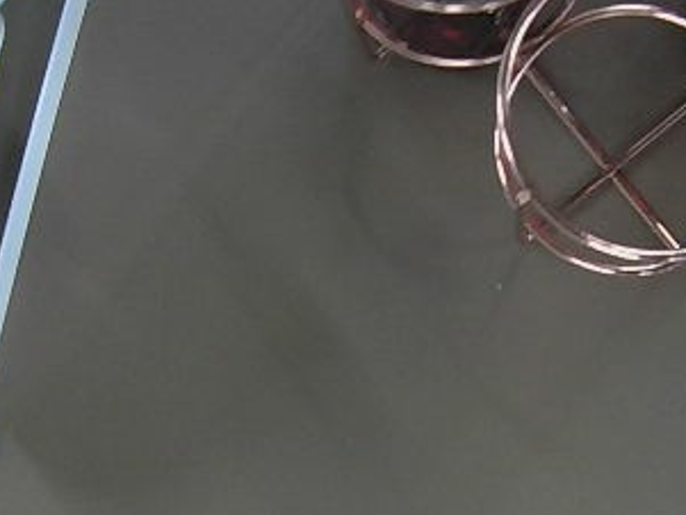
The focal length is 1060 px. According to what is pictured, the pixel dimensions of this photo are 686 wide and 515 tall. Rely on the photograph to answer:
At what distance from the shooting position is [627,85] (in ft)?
1.263

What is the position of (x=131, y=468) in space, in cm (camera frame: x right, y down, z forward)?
(-7.8, 7.8, 40.0)

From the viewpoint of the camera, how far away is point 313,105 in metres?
0.400

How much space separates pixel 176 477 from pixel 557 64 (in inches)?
8.17

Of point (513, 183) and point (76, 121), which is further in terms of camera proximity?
point (76, 121)

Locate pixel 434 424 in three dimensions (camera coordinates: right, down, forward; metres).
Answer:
(0.033, 0.062, 0.386)

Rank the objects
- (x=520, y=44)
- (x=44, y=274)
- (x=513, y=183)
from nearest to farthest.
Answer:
(x=520, y=44), (x=513, y=183), (x=44, y=274)

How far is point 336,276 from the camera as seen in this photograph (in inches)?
15.54

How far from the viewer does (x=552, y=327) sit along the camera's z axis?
1.255 ft

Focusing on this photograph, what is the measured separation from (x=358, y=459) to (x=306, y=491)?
0.023 meters

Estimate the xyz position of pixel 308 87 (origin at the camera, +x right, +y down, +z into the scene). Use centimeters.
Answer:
(-1.2, -6.3, 40.1)

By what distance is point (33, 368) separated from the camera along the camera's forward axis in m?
0.407

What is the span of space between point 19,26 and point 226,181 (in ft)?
0.313

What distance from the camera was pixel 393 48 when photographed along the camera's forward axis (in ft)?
1.191

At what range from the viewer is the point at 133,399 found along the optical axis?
0.401 m

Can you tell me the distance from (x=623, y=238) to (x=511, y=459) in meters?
0.091

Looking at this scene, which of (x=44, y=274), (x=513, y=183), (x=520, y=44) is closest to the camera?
(x=520, y=44)

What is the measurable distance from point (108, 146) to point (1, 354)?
0.087 m

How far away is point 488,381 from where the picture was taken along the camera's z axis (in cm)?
38.4

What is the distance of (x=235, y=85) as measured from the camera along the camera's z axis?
0.405 m

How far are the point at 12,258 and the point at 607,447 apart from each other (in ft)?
0.759

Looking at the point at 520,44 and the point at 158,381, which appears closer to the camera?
the point at 520,44

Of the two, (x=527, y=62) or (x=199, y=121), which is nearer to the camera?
(x=527, y=62)
